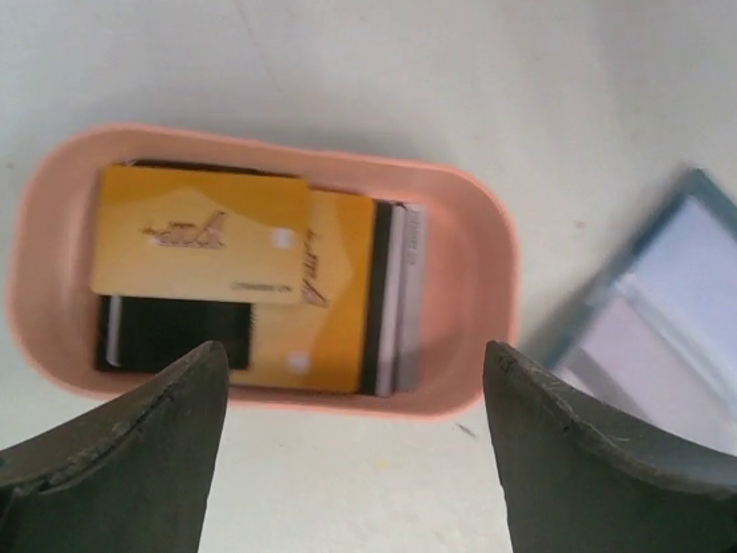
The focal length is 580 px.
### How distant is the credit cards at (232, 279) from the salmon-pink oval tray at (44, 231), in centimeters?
Close to 7.5 centimetres.

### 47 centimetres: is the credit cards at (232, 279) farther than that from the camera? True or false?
False

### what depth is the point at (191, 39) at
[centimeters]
I'd say 26.3 centimetres.

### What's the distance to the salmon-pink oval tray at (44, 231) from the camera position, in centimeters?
22.4 centimetres, roughly.

